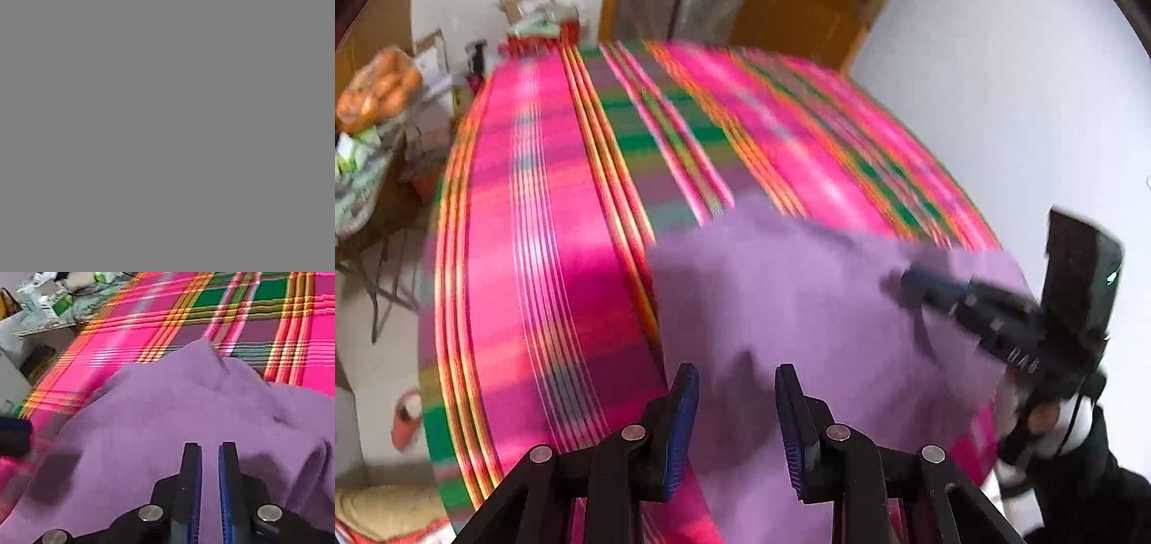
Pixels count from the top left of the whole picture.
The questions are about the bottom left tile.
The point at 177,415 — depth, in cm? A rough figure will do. 20 centimetres
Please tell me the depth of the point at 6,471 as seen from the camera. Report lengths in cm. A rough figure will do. 29 centimetres
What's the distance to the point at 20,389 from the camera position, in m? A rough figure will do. 1.31 metres
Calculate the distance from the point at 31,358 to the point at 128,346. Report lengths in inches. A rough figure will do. 56 inches
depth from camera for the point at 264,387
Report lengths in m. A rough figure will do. 0.18 metres
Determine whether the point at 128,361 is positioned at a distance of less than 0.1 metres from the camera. No
